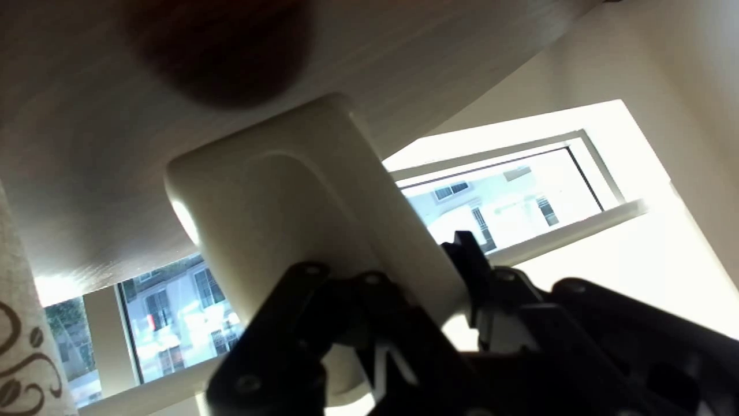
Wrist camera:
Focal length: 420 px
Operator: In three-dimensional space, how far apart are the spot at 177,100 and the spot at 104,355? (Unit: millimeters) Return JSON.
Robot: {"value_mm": 745}
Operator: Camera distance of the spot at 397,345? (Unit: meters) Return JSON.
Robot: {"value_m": 0.092}
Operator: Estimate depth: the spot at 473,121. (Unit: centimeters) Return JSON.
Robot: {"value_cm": 89.2}
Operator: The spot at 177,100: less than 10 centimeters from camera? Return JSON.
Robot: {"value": false}
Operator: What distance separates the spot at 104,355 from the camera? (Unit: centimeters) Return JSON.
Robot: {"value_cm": 73.5}
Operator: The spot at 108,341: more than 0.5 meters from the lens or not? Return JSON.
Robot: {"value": true}
